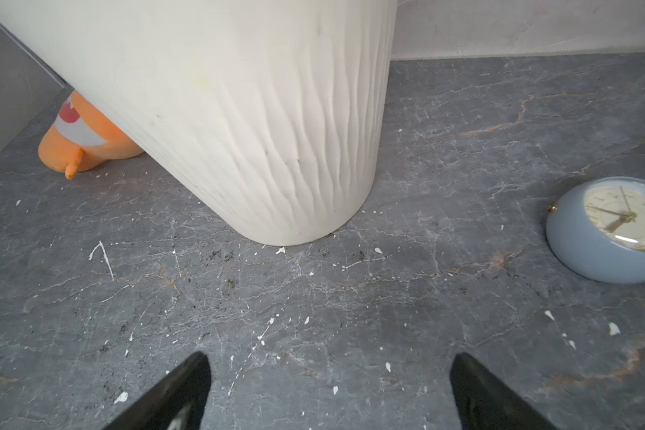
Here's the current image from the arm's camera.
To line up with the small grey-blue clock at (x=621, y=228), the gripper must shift right.
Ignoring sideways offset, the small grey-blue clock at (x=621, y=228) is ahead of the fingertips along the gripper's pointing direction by 11.5 centimeters.
